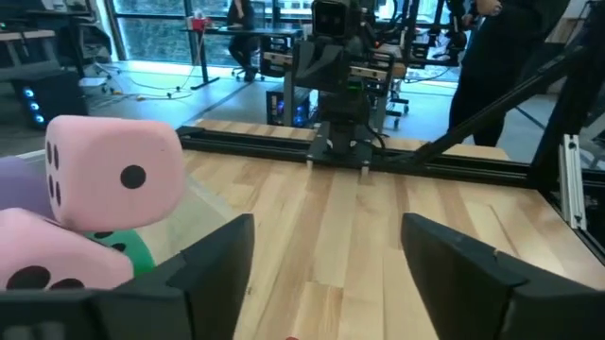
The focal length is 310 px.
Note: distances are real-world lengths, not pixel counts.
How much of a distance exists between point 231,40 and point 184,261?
4578mm

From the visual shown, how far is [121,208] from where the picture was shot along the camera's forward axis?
212mm

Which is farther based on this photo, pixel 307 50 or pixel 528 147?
pixel 528 147

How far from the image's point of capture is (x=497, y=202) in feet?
1.647

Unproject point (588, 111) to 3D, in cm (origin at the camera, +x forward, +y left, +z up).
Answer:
(46.9, -44.0, 9.5)

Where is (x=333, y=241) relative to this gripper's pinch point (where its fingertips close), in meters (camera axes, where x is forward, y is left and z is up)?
(0.306, -0.029, -0.074)

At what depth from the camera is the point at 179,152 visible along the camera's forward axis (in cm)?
23.9

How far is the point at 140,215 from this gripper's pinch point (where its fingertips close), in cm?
17.1

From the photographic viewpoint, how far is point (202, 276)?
6.4 centimetres

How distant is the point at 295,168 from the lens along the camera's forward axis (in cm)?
59.8

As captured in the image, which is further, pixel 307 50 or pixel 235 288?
pixel 307 50

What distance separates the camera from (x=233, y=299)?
82mm

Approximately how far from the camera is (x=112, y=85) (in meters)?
4.016

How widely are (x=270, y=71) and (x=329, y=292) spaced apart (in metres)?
0.304

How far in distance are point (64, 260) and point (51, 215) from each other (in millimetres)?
101

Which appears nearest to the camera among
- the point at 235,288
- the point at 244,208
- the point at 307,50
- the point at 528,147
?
the point at 235,288

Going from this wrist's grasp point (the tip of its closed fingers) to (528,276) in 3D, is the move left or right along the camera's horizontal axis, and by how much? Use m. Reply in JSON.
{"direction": "right", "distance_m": 0.036}

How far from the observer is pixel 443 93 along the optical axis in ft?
13.155

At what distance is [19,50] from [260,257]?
148.02 inches

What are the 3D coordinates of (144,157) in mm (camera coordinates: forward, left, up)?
(218, 114, 11)

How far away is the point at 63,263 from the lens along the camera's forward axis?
6.59 inches

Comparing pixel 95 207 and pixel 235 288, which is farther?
pixel 95 207

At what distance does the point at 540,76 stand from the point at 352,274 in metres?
0.417

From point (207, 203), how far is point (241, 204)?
26.4cm

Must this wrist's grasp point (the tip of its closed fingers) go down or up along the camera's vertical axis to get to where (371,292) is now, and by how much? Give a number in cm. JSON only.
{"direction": "down", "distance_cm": 11.4}

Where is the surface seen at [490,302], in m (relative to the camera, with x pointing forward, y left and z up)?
(0.065, -0.040, -0.028)

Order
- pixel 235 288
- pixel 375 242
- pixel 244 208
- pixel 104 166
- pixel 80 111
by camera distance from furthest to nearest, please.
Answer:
pixel 80 111 → pixel 244 208 → pixel 375 242 → pixel 104 166 → pixel 235 288
